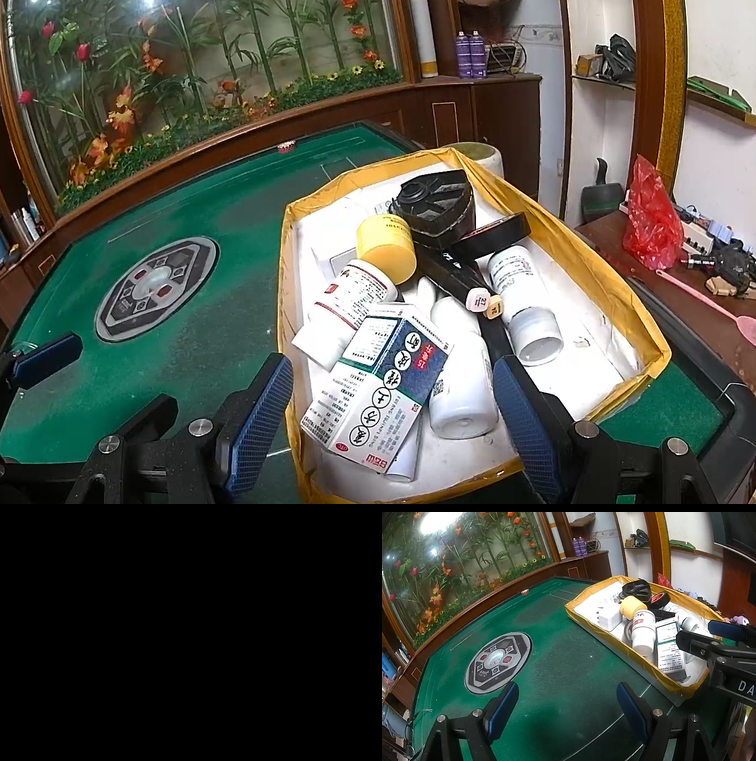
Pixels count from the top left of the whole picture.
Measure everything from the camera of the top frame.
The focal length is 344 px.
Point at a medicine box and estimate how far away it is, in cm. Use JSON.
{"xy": [380, 385], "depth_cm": 14.4}
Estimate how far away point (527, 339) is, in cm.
17.6
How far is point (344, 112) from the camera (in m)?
1.28
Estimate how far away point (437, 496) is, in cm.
11.7
